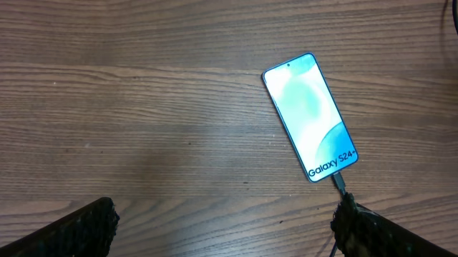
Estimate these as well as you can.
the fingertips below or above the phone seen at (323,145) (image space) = below
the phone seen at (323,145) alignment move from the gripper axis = 12.2 centimetres right / 8.0 centimetres down
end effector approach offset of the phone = 18.9 centimetres
